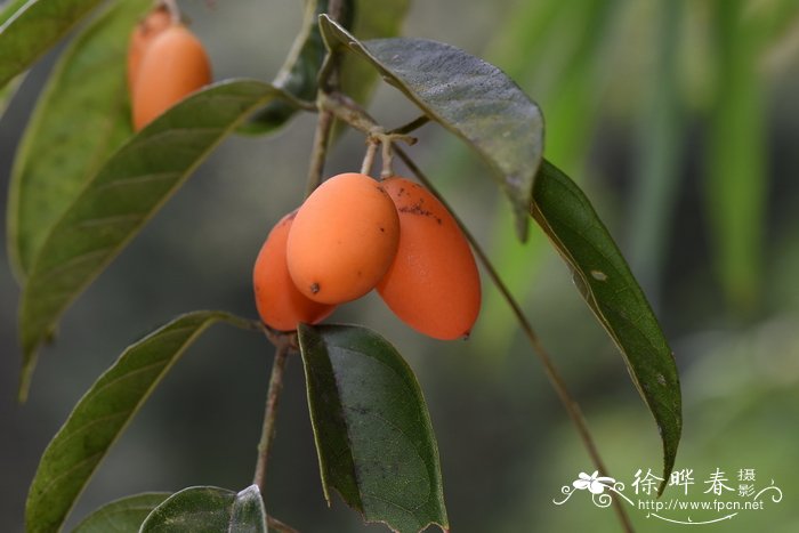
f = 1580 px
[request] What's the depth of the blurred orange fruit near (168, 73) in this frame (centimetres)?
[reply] 25 centimetres
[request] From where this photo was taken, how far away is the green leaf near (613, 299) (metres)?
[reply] 0.19 metres
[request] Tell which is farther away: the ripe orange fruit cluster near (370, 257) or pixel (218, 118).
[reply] pixel (218, 118)
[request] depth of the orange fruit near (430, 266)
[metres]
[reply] 0.20 metres
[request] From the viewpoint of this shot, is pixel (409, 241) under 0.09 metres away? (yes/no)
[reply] no
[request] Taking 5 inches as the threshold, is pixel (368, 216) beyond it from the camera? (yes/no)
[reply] yes
